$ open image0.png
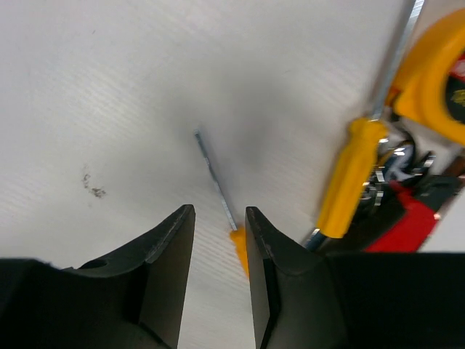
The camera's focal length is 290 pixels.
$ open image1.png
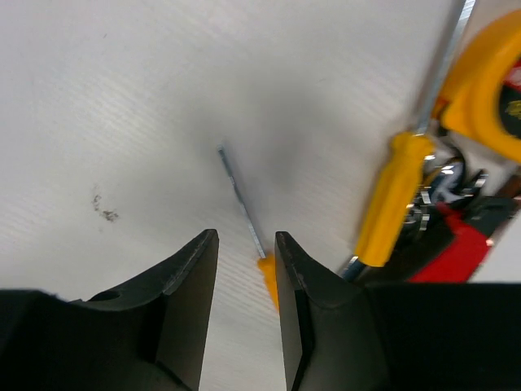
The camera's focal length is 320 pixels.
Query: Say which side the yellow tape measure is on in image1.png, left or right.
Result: right
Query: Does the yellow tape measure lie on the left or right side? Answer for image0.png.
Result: right
